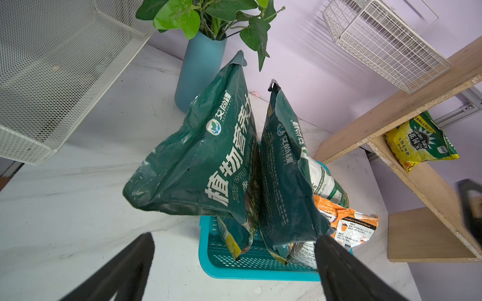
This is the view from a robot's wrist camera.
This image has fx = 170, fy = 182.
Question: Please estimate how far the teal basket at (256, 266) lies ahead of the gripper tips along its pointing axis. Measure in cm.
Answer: About 11.4 cm

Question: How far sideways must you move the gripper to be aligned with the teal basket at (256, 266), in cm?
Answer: Right: 3.2 cm

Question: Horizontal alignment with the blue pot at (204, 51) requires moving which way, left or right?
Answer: Left

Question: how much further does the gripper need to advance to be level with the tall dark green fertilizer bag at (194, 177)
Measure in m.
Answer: About 0.062 m

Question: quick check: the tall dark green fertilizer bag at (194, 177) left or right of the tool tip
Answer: Left

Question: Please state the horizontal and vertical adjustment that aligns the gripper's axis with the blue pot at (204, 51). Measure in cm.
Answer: Left: 6.9 cm and up: 9.7 cm

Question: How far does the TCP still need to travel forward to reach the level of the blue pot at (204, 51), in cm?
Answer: About 33.2 cm

